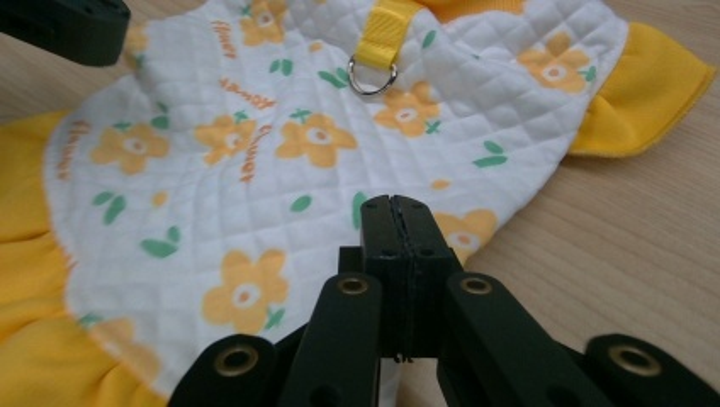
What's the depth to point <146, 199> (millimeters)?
about 147 mm
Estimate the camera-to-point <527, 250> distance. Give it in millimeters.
about 136 mm
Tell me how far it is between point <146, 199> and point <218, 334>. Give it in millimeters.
about 66 mm
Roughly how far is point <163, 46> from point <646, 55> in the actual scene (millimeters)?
about 208 mm
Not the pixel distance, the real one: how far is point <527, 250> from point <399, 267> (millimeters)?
about 81 mm
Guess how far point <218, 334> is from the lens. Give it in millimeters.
about 117 mm
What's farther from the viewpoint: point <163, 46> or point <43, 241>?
point <163, 46>
